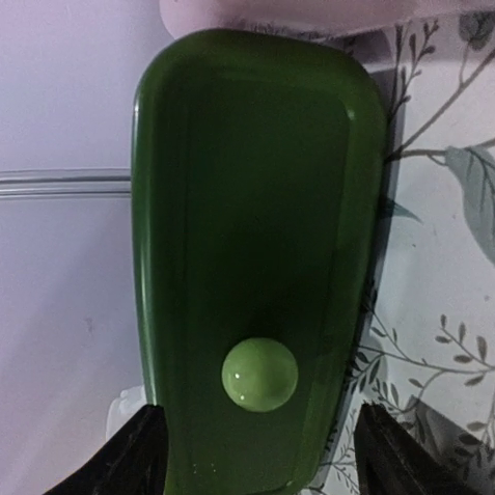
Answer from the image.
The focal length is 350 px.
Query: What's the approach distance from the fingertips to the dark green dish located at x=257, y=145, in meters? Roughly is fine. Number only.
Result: 0.03
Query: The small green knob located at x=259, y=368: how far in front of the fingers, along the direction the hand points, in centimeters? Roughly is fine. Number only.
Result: 1
